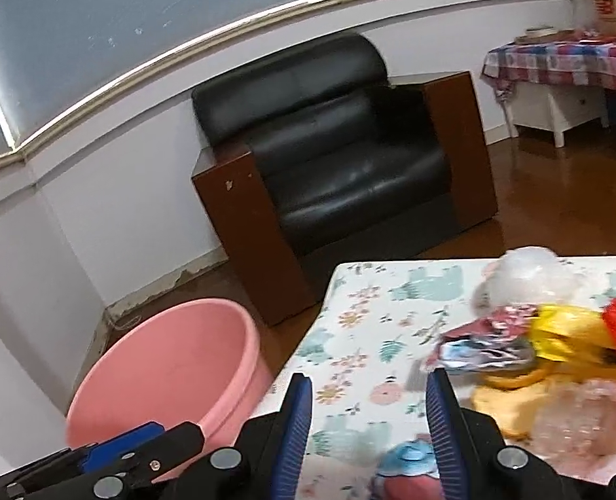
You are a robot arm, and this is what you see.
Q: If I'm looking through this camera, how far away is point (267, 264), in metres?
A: Somewhere near 1.194 metres.
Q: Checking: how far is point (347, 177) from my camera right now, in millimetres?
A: Looks like 1216 millimetres.
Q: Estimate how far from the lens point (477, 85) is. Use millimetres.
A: Roughly 1906 millimetres.
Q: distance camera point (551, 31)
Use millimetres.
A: 1674 millimetres or so.
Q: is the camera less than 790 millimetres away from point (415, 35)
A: no
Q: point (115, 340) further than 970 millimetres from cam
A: yes
